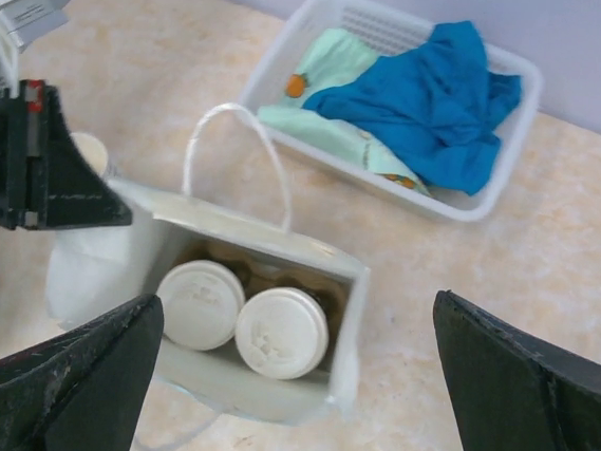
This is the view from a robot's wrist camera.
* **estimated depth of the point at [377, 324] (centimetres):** 58.2
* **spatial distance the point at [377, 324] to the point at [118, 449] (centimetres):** 49.7
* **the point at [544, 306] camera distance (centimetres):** 58.4
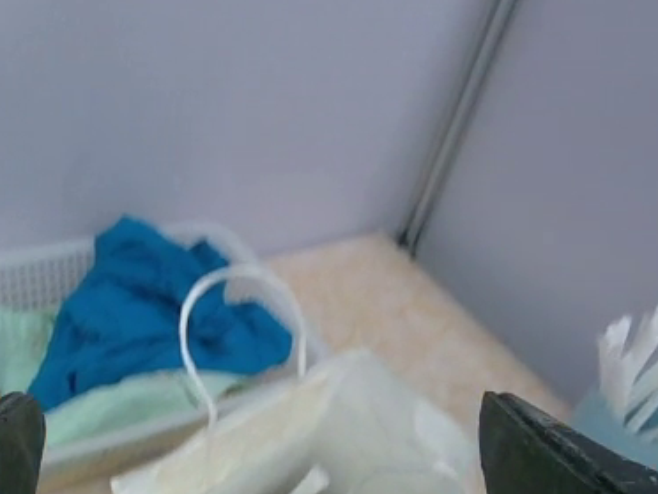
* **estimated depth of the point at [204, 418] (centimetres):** 67.1
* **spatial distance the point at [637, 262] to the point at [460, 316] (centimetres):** 23.1
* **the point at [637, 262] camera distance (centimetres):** 94.2
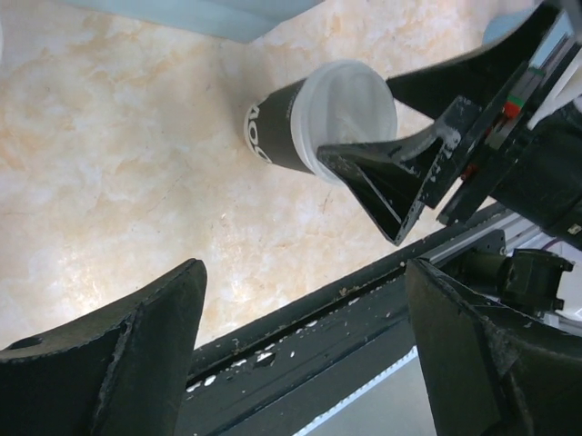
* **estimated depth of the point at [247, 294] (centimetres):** 39.8
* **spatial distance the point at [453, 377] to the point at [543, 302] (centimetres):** 44.1
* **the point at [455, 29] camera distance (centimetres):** 52.3
